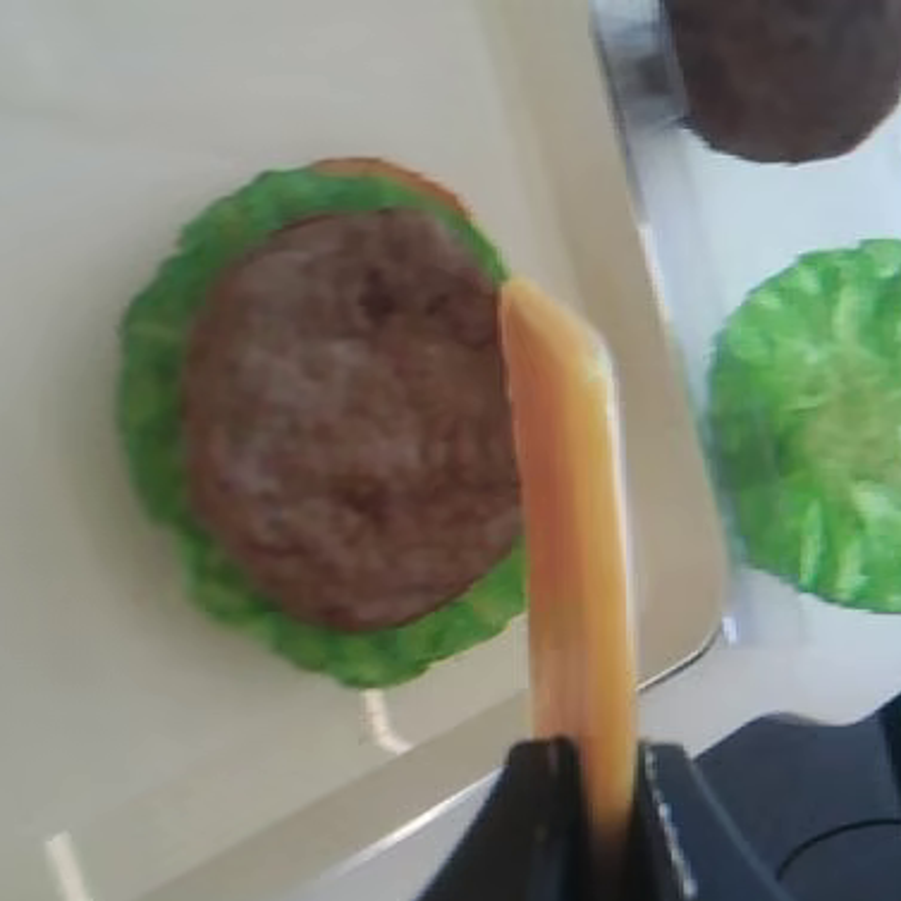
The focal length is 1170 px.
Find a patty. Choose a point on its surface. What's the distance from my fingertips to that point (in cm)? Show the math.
Where the fingertips would meet: at (600, 793), depth: about 12.1 cm
Patty: at (345, 395), depth: about 24.6 cm
Forward = object depth - fingertip depth = 24.6 - 12.1 = 12.5 cm
Right of the fingertips: about -5.3 cm
Down from the fingertips: about -5.5 cm
Distance = sqrt(forward^2 + right^2 + down^2) = sqrt(12.5^2 + (-5.3)^2 + (-5.5)^2) = 14.6 cm
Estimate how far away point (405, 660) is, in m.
0.27
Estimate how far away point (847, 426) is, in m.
0.37
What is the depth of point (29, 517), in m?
0.25
